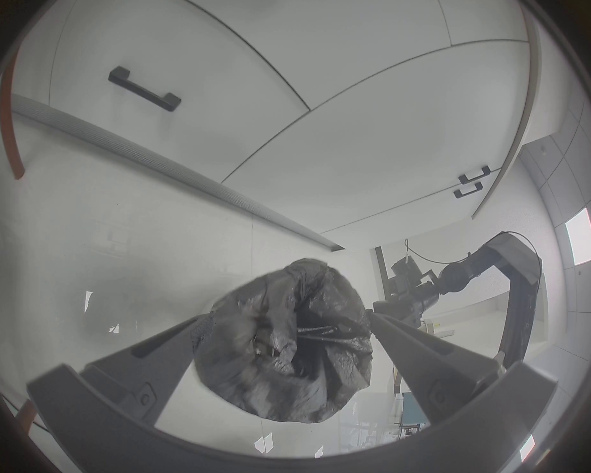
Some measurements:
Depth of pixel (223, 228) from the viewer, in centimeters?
43
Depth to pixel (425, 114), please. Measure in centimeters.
19
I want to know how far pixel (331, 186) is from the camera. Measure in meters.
0.36
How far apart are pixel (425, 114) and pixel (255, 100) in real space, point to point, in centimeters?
26
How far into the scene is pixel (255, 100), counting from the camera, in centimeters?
17
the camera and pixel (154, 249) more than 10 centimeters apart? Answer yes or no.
Yes
